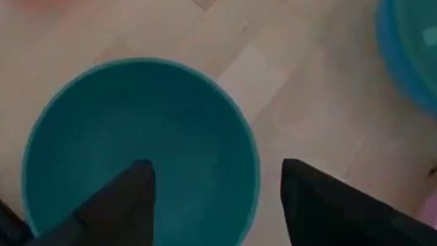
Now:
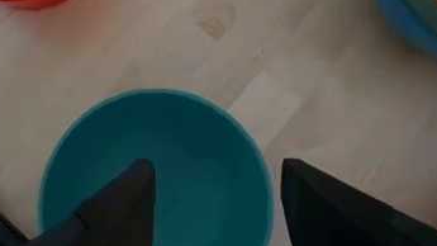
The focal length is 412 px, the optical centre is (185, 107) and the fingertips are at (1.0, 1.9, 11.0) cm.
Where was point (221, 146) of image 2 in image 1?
[209, 117]
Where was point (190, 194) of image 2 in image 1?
[178, 166]
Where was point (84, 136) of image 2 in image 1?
[69, 105]
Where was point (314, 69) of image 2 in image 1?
[303, 42]
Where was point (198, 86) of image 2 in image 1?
[187, 56]
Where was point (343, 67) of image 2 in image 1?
[331, 43]
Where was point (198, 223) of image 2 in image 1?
[186, 195]
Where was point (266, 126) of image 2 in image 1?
[254, 98]
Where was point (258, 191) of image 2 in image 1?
[246, 164]
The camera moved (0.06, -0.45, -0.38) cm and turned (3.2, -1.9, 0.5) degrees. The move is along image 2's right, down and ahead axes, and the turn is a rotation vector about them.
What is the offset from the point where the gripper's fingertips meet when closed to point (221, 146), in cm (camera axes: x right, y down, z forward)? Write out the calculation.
In image 1: (209, 117)
Lens distortion: small
With the camera's turn undone = (209, 117) rotated by (-3.2, 1.9, -0.5) degrees = (223, 140)
Parallax in y = 140 - 146 = -6 px, too small to triangulate
Depth by eye: about 28.5 cm
Right of the camera = (x - centre x) * depth / focal length = (221 - 185) * 28.5 / 412 = 2.5 cm
Down from the camera = (y - centre y) * depth / focal length = (146 - 107) * 28.5 / 412 = 2.7 cm
From the fingertips = (right, down, depth) - fingertips = (2.5, 2.7, 28.5) - (1.0, 1.9, 11.0) = (1.5, 0.8, 17.5) cm
Would the fingertips close on that exact spot? no
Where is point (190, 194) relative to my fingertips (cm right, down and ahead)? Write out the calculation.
In image 1: (178, 166)
Lens distortion: small
With the camera's turn undone = (178, 166) rotated by (-3.2, 1.9, -0.5) degrees = (192, 190)
Parallax in y = 190 - 194 = -4 px, too small to triangulate
Depth by eye: about 31.5 cm
Right of the camera = (x - centre x) * depth / focal length = (190 - 185) * 31.5 / 412 = 0.4 cm
Down from the camera = (y - centre y) * depth / focal length = (194 - 107) * 31.5 / 412 = 6.7 cm
From the fingertips = (right, down, depth) - fingertips = (0.4, 6.7, 31.5) - (1.0, 1.9, 11.0) = (-0.6, 4.8, 20.5) cm
Would the fingertips close on that exact spot? no
